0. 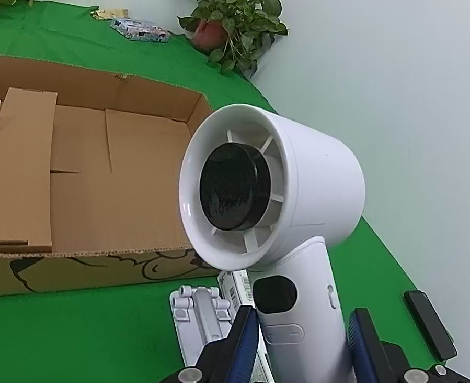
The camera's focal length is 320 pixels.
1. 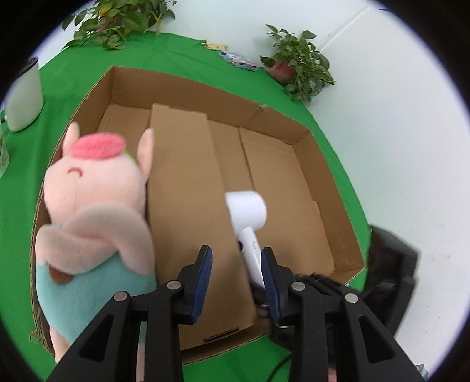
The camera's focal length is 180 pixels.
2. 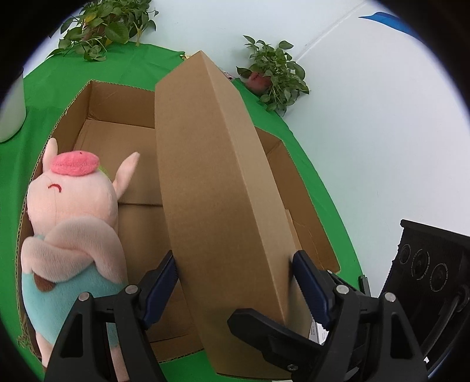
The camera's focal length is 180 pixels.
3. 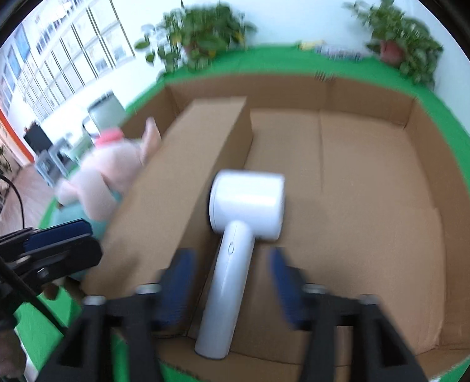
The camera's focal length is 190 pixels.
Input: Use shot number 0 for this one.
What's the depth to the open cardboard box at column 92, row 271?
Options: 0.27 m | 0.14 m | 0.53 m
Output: 0.27 m
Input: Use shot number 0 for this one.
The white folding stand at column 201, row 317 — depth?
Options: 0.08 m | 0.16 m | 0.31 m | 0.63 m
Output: 0.31 m
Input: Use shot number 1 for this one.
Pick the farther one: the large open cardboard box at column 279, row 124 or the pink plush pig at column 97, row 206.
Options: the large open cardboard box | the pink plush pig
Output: the large open cardboard box
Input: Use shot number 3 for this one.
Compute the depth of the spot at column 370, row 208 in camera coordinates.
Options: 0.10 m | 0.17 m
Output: 0.17 m
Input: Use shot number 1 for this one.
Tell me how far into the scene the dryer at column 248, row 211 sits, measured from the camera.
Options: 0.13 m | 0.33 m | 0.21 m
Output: 0.21 m
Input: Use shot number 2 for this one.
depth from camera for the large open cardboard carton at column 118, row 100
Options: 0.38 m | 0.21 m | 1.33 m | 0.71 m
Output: 0.21 m
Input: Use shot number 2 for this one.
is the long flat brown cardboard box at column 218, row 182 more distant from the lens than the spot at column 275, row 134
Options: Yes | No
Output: No
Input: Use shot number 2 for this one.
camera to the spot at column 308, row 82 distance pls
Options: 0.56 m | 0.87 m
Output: 0.87 m
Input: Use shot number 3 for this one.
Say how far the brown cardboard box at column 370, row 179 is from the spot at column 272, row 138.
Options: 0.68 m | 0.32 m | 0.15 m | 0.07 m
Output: 0.15 m
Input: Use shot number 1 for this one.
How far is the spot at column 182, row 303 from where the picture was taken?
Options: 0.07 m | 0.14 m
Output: 0.07 m
